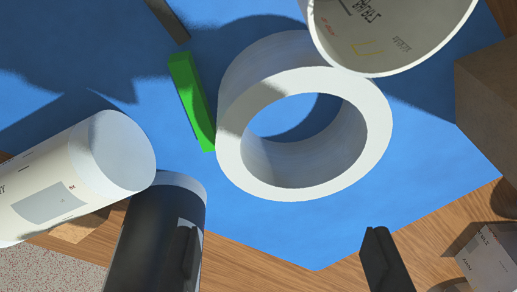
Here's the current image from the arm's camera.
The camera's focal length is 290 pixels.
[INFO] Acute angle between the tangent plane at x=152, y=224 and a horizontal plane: 90°
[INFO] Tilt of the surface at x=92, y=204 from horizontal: 21°
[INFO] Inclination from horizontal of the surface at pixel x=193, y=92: 0°
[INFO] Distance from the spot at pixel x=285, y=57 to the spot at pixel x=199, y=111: 7.2 cm
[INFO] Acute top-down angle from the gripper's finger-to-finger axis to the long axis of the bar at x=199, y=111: 81°
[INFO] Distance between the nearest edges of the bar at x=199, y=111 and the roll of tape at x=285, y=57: 0.6 cm
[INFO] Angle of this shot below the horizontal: 48°
